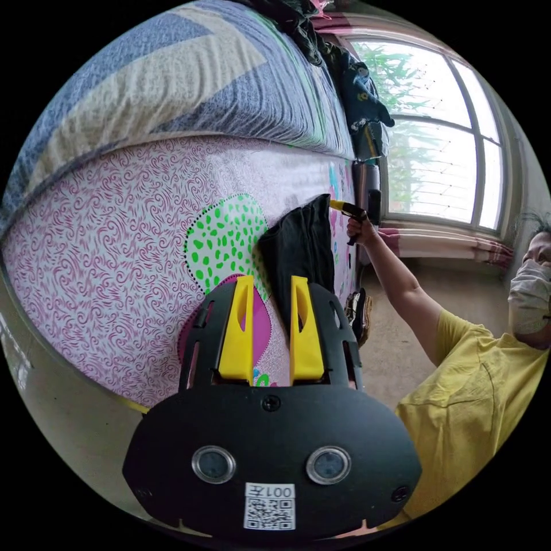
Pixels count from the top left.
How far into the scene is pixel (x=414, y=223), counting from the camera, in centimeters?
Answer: 155.6 centimeters
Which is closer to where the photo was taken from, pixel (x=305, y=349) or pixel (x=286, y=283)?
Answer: pixel (x=305, y=349)
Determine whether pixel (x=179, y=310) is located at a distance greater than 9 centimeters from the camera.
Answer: yes
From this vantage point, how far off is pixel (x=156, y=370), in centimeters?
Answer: 10.5 centimeters
